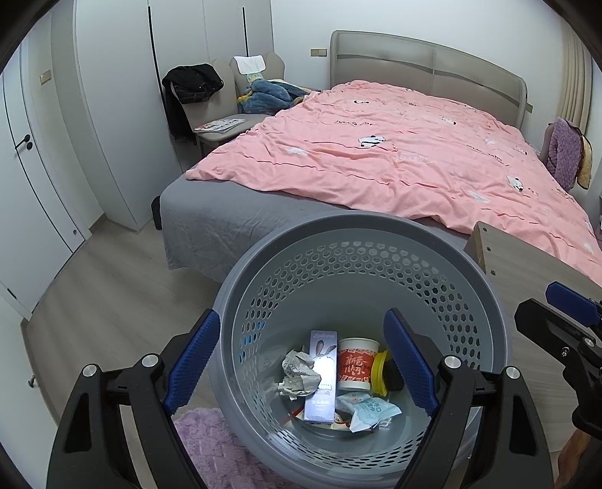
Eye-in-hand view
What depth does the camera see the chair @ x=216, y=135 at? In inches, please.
around 43.8 in
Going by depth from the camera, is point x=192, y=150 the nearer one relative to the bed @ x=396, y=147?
no
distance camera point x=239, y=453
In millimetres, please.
around 190 mm
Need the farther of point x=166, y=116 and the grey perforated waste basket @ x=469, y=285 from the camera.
point x=166, y=116
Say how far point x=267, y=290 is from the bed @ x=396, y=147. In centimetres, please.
around 66.8 cm
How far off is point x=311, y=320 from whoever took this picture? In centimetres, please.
around 34.0 cm
